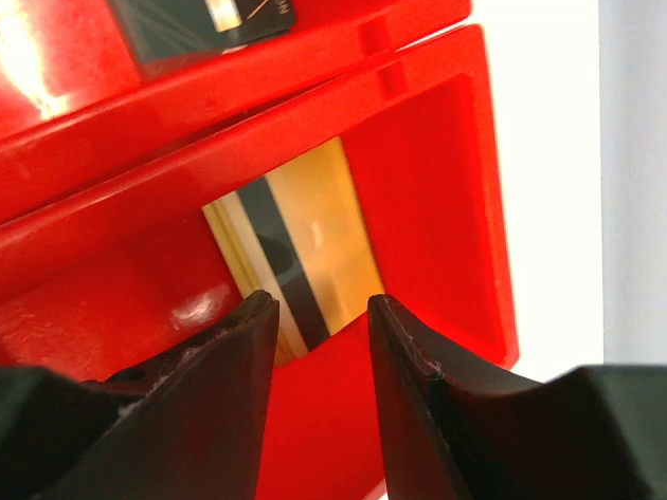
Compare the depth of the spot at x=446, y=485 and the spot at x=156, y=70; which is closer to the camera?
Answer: The spot at x=446, y=485
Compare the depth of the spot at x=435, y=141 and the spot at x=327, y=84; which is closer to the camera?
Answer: The spot at x=327, y=84
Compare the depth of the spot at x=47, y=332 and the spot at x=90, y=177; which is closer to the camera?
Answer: The spot at x=90, y=177
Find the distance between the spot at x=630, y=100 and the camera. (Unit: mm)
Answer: Approximately 314mm
